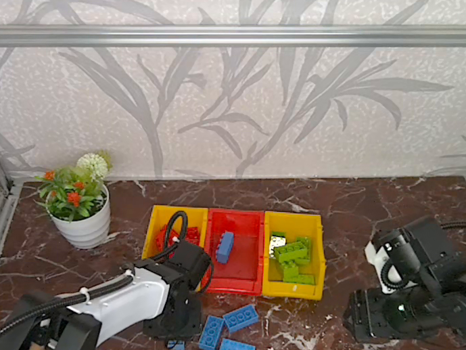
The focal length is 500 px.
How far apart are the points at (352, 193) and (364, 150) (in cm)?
11.2
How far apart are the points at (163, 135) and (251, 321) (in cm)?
48.8
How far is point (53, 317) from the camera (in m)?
0.54
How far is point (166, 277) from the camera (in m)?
0.70
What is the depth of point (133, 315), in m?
0.63
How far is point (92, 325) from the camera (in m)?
0.51
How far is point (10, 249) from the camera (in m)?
1.11
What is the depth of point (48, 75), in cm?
104.5
